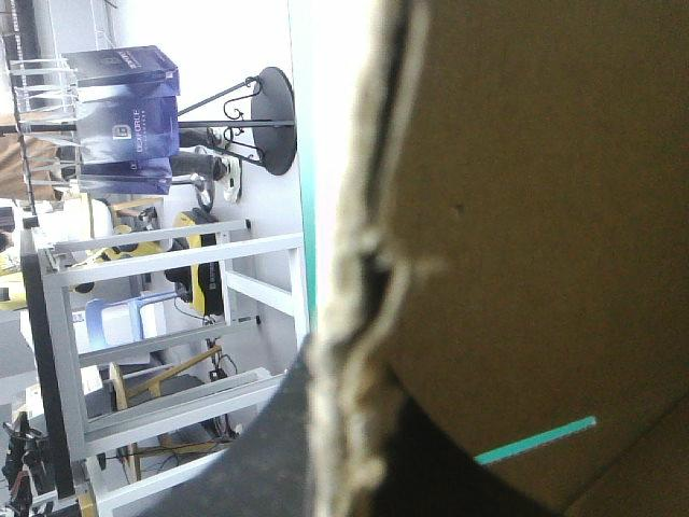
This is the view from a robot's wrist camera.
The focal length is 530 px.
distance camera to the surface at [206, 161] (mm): 3150
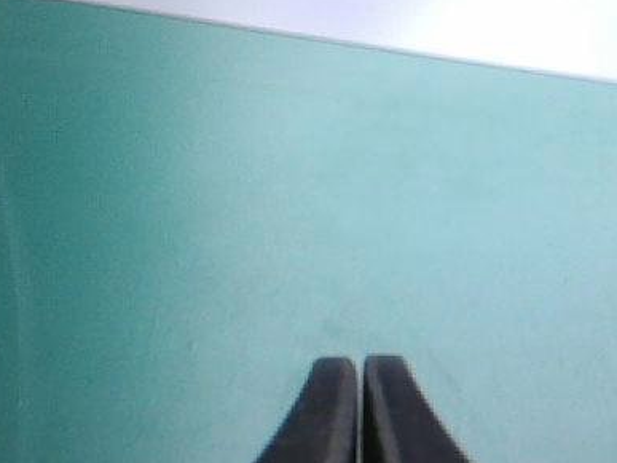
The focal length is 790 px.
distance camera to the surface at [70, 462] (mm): 368
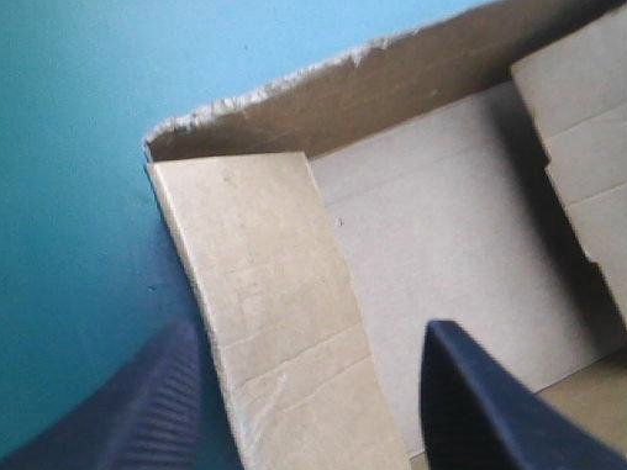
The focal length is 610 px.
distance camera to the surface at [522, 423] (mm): 83
